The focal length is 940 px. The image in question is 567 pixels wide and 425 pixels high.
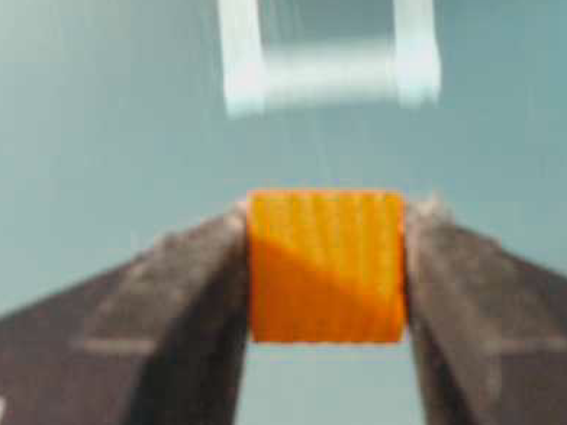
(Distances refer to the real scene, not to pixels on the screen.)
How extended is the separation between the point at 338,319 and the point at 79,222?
0.154m

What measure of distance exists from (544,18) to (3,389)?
22.2 cm

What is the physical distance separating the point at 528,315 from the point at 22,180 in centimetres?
21.1

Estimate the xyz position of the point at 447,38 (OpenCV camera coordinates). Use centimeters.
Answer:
(4.7, -5.0, 27.0)

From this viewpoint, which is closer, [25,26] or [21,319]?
[21,319]

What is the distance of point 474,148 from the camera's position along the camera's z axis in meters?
0.271

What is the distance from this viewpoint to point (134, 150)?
27.9 centimetres

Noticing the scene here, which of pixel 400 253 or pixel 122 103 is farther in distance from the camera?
pixel 122 103

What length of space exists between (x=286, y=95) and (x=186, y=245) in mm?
155

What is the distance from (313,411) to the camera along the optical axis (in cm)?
28.1

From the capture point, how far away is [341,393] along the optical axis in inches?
11.00

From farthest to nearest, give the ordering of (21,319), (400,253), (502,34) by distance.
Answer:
(502,34) > (400,253) > (21,319)

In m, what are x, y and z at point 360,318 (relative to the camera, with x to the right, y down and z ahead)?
(0.012, 0.016, 0.143)

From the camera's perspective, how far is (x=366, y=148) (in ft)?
0.893

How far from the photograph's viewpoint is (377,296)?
0.467ft

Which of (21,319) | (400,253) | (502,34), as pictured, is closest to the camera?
(21,319)

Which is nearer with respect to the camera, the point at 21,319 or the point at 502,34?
the point at 21,319

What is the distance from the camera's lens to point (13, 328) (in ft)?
0.307

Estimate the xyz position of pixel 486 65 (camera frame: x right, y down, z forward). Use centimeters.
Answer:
(5.9, -4.2, 27.0)

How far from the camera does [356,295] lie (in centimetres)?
14.3

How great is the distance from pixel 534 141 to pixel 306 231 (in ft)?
0.486

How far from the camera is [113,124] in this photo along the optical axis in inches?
10.99

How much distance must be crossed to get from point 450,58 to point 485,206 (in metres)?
0.044
